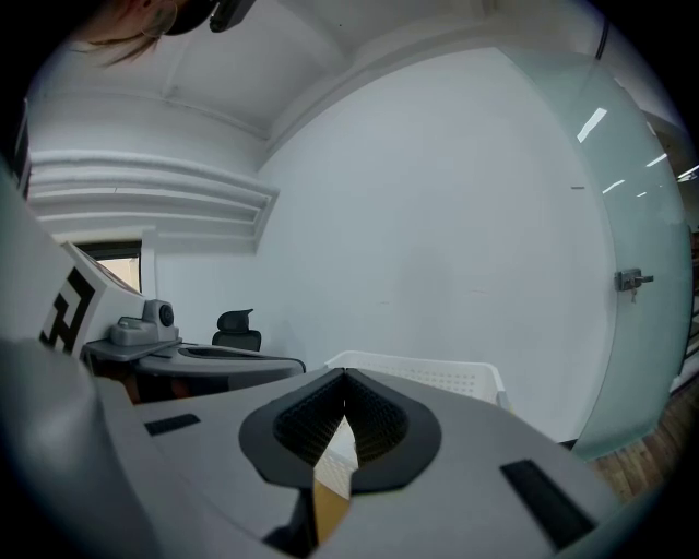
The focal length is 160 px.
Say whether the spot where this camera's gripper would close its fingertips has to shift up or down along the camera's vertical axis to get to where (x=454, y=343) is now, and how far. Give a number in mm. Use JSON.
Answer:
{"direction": "down", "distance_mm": 210}

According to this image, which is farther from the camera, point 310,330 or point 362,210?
point 310,330

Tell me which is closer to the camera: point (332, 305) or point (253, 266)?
point (332, 305)

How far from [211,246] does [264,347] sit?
1119 millimetres

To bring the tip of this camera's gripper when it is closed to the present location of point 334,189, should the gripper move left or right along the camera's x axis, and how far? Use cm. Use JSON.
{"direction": "left", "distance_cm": 6.8}

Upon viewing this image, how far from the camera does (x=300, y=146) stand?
1040 mm

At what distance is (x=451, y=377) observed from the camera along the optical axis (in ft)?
0.916

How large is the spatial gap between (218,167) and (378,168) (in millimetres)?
1485

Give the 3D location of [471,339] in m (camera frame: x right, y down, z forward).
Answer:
(0.546, 0.236, 0.607)

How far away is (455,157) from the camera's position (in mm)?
550

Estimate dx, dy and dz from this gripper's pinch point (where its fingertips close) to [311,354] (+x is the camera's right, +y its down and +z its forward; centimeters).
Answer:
(-25.8, 46.4, 106.3)

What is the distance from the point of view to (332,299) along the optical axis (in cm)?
100.7

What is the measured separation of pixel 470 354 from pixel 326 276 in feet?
2.871

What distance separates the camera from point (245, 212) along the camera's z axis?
137.2cm

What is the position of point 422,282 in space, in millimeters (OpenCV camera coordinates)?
(342, -14, 713)

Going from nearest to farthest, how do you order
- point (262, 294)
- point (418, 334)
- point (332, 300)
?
1. point (418, 334)
2. point (332, 300)
3. point (262, 294)

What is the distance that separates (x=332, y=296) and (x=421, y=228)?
619mm

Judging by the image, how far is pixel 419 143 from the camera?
62.2cm

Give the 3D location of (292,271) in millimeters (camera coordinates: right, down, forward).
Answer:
(-409, -104, 1188)

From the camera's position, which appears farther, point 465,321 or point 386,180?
point 386,180

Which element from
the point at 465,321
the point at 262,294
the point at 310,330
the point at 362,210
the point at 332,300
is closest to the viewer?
the point at 465,321

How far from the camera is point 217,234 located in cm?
119.2

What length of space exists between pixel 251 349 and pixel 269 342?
2.342 ft

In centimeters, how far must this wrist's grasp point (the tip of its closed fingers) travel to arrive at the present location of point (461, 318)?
73.2

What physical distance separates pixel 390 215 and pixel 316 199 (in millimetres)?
530

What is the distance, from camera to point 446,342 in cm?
66.9

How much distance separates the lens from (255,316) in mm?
1463
